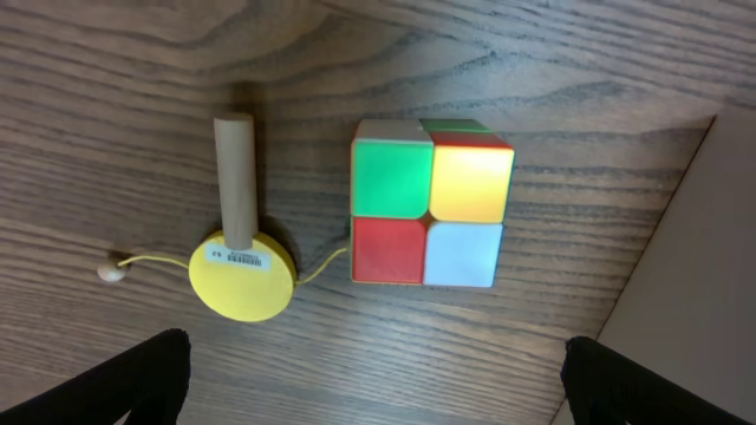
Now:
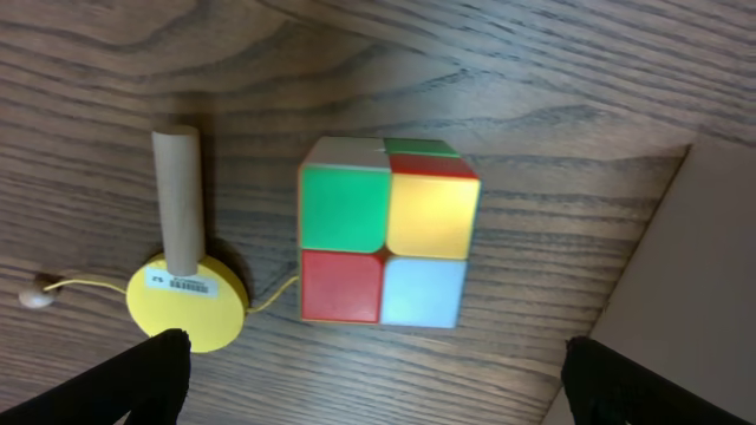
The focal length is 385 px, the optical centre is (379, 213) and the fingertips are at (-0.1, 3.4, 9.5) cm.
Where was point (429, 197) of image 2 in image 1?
[468, 167]
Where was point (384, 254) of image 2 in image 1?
[427, 220]
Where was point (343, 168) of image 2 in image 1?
[391, 142]
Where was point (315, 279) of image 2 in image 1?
[366, 244]
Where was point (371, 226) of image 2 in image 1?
[416, 194]
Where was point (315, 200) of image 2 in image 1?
[366, 171]
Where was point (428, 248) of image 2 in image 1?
[467, 213]
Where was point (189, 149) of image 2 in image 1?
[246, 134]
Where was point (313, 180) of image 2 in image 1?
[364, 153]
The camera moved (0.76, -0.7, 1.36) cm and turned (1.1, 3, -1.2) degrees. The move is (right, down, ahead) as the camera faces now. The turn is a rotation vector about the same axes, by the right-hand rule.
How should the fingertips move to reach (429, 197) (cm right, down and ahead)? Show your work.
Same point in image 1: (468, 167)
Lens distortion: small
Without the rotation = (468, 167) rotated by (-1.1, -3, 1.2) degrees = (448, 177)
Disparity in y = 177 - 197 = -20 px
Pixels from centre = 177 - 213 = -36 px
Depth = (focal length * move down - pixels from centre * move ahead) / disparity = (385 * (-0.7) - (-36) * 1.36) / (-20) = (-269.5 - (-48.96)) / (-20) = -220.54 / (-20) = 11.0 cm
Right of the camera = (x - centre x) * depth / focal length = (429 - 379) * 11.0 / 385 = 1.4 cm
Down from the camera = (y - centre y) * depth / focal length = (197 - 213) * 11.0 / 385 = -0.5 cm
From the fingertips = (right, down, depth) - fingertips = (1.4, -0.5, 11.0) - (-0.1, 3.4, 9.5) = (1.5, -3.9, 1.5) cm
Between the fingers? no
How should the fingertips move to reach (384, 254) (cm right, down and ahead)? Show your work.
Same point in image 1: (427, 220)
Lens distortion: small
Without the rotation = (427, 220) rotated by (-1.1, -3, 1.2) degrees = (406, 228)
Disparity in y = 228 - 254 = -26 px
Pixels from centre = 228 - 213 = 15 px
Depth = (focal length * move down - pixels from centre * move ahead) / disparity = (385 * (-0.7) - 15 * 1.36) / (-26) = (-269.5 - 20.4) / (-26) = -289.9 / (-26) = 11.1 cm
Right of the camera = (x - centre x) * depth / focal length = (384 - 379) * 11.1 / 385 = 0.1 cm
Down from the camera = (y - centre y) * depth / focal length = (254 - 213) * 11.1 / 385 = 1.2 cm
From the fingertips = (right, down, depth) - fingertips = (0.1, 1.2, 11.1) - (-0.1, 3.4, 9.5) = (0.2, -2.2, 1.6) cm
Between the fingers? no
